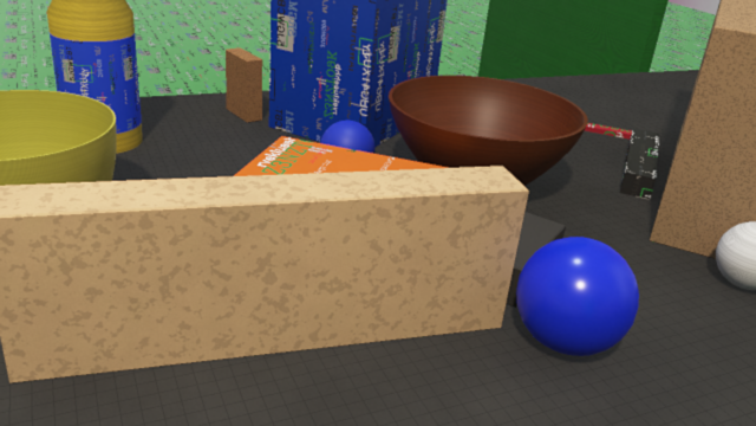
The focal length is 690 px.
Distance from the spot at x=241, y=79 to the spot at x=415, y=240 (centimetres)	31.5
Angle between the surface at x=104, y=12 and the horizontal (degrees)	61
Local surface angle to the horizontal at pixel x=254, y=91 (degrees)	90
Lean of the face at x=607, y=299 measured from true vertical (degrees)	29
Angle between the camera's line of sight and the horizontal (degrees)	27
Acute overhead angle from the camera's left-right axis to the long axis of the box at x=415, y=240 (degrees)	16
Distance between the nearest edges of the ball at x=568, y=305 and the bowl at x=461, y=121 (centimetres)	9.1
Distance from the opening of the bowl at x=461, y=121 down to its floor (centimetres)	5.4
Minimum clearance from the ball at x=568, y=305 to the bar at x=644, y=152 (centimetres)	18.2
